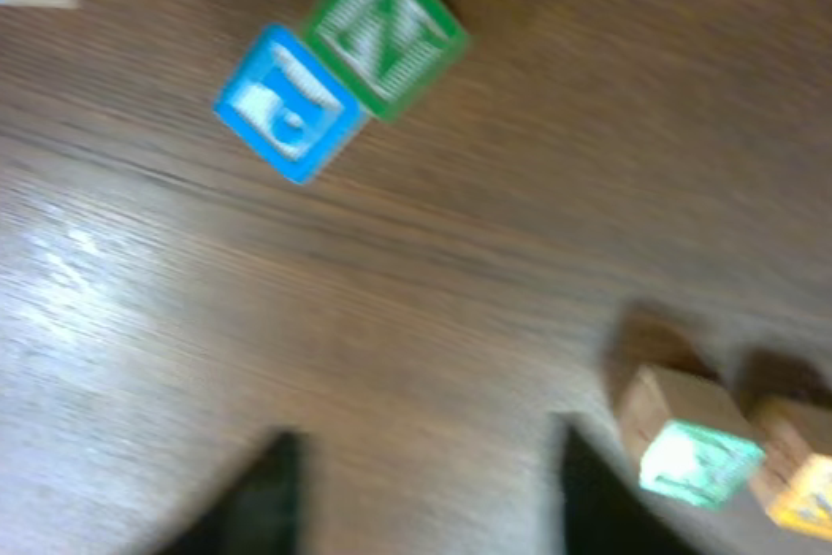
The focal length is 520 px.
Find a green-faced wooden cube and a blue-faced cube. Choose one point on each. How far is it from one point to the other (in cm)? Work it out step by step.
Green-faced wooden cube: pixel (384, 34), depth ≈ 12.3 cm
Blue-faced cube: pixel (286, 105), depth ≈ 13.4 cm
Offset across the image ≈ 3.0 cm
Depth offset = 13.4 - 12.3 = 1.1 cm
Straight-line distance = √(offset across the image² + depth offset²) = √(3.0² + 1.1²) = 3.2 cm
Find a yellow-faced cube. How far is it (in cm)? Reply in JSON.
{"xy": [831, 490], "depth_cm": 16.3}
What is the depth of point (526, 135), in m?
0.158
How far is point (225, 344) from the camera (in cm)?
20.7
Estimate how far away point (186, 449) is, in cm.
23.6
